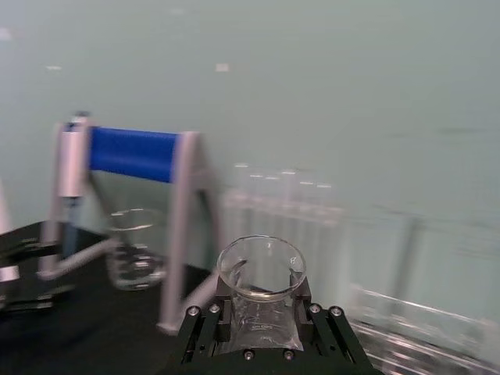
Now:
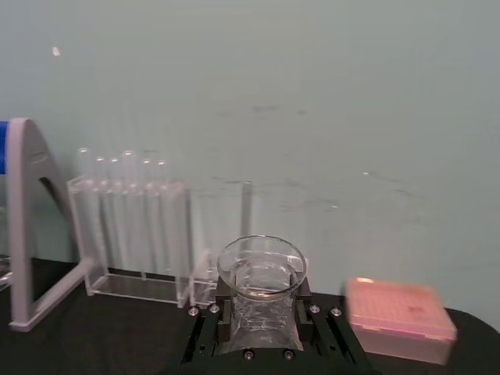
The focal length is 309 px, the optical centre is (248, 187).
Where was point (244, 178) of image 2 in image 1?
[412, 210]
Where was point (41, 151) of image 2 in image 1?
[202, 163]
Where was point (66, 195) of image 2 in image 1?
[219, 209]
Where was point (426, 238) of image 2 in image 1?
out of view
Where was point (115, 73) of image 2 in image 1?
[278, 88]
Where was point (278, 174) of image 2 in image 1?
[461, 210]
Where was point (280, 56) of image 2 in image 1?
[489, 67]
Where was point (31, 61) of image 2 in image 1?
[199, 78]
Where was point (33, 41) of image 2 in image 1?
[204, 60]
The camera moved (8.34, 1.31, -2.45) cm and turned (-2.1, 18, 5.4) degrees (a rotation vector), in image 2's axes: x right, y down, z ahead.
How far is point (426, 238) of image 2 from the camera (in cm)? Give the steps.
Match in image 1: out of view, so can't triangulate
Depth by eye ≈ 42.6 cm
